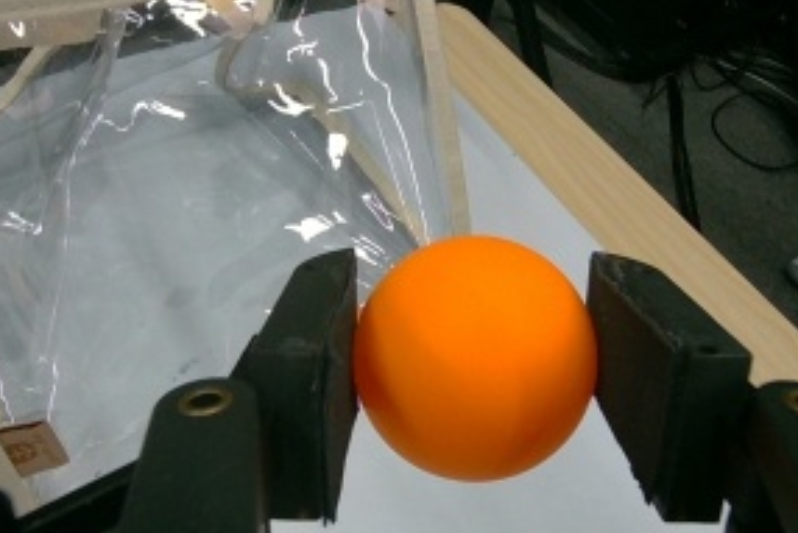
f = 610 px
Operator: the small tan tag at column 32, row 445, width
(Unit: inches)
Robot: 0.8
Operator: Distance of the small tan tag at column 32, row 445 from the lens? (Unit: inches)
Robot: 9.5
